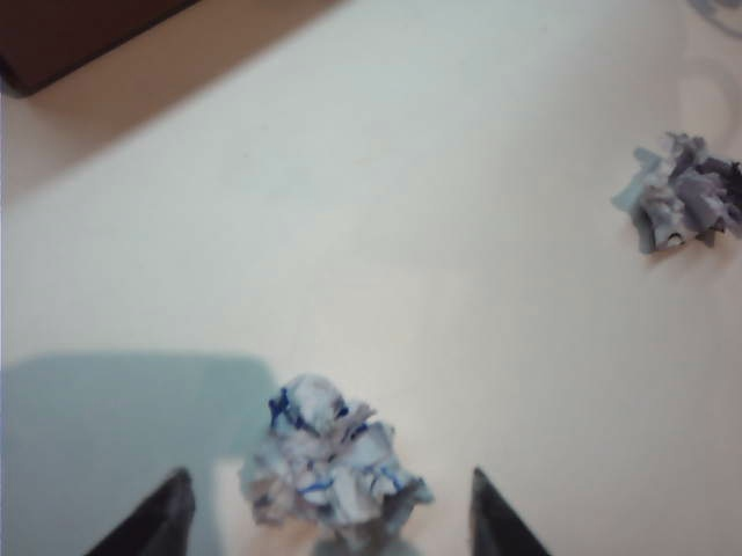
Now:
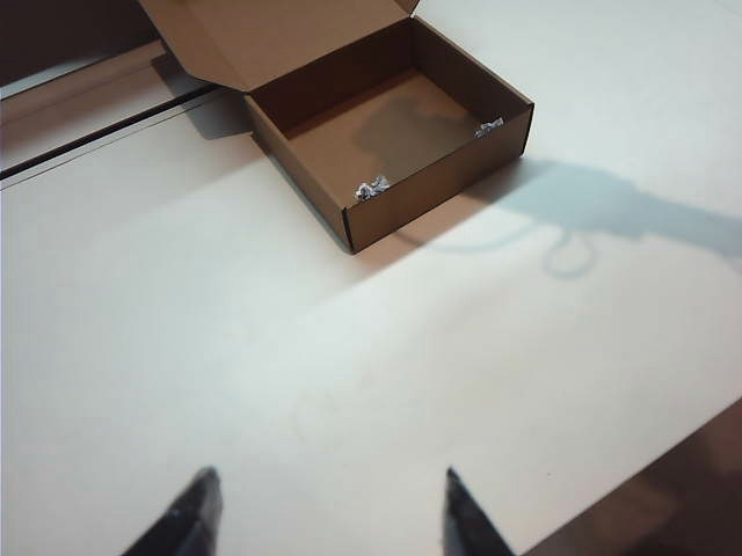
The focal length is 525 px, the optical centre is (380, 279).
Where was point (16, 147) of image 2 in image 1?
out of view
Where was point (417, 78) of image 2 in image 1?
out of view
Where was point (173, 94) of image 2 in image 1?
out of view
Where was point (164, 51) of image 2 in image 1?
out of view
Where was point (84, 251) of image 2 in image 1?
out of view
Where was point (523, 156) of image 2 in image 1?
out of view
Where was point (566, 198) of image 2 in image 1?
out of view
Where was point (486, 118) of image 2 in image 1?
out of view
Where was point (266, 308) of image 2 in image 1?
out of view
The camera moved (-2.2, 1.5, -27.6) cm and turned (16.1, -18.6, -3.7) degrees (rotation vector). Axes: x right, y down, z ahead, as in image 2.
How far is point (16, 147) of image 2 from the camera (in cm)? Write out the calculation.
In image 1: out of view, so can't triangulate
Depth by eye ≈ 58.8 cm
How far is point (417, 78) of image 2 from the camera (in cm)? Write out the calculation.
In image 1: out of view, so can't triangulate
Depth by eye ≈ 59.6 cm
